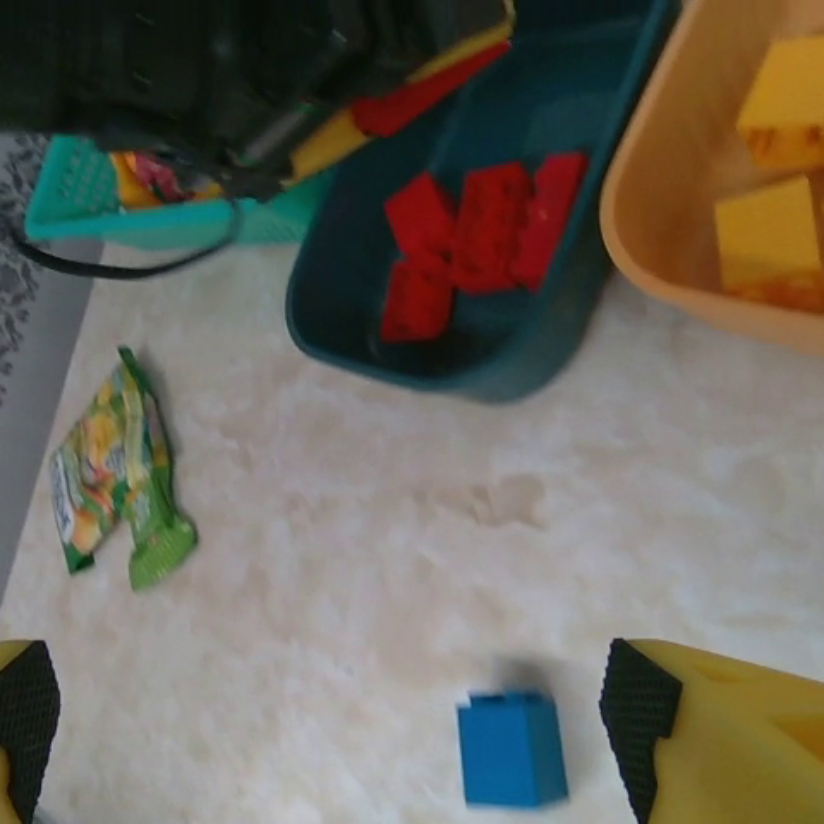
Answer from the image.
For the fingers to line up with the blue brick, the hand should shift three inches to the right.
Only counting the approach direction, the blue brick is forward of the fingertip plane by four inches.
